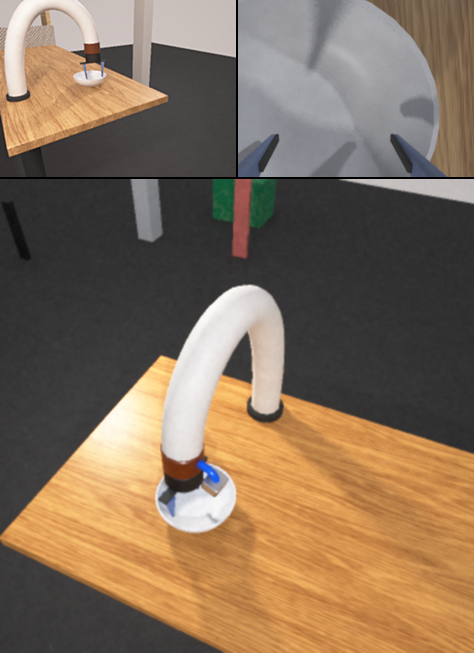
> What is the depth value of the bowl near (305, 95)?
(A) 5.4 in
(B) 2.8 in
(A) 5.4 in
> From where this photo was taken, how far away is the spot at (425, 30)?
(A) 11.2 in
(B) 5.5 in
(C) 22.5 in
(B) 5.5 in
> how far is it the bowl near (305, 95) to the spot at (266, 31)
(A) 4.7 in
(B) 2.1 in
(B) 2.1 in
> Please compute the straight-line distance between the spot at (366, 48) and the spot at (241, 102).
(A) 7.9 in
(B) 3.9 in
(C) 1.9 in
(B) 3.9 in
